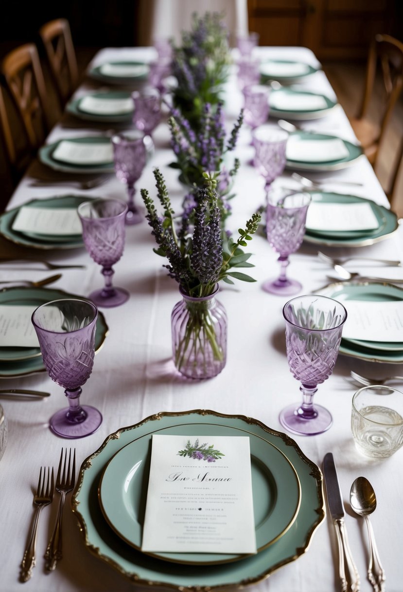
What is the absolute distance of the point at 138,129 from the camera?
7.09 ft

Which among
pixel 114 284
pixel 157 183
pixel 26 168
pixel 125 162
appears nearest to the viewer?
pixel 157 183

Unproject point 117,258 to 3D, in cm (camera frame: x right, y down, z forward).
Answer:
(-18, -8, 131)

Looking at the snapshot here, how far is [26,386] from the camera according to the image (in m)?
1.08

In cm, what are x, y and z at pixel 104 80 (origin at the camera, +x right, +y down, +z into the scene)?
(-42, -93, 264)

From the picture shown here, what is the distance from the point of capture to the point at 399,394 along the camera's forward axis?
39.3 inches

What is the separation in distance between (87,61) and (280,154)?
4.80 metres

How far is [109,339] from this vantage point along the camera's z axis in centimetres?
120

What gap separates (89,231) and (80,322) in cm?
29

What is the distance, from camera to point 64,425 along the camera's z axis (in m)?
0.99

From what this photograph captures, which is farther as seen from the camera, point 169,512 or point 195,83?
point 195,83

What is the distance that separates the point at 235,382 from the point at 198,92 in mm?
1260

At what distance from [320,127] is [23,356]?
150cm

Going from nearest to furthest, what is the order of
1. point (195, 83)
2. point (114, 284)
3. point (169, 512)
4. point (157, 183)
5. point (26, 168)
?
1. point (169, 512)
2. point (157, 183)
3. point (114, 284)
4. point (195, 83)
5. point (26, 168)

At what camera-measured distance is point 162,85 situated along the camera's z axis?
2.51 m

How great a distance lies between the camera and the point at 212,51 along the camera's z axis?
2264 mm

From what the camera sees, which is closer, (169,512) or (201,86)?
(169,512)

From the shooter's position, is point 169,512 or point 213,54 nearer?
point 169,512

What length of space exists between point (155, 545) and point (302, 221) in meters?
0.74

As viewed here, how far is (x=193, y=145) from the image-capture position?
149cm

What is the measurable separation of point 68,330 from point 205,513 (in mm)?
398

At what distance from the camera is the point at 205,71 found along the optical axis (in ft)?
6.79

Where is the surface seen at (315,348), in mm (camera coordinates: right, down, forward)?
(175, 80, 935)
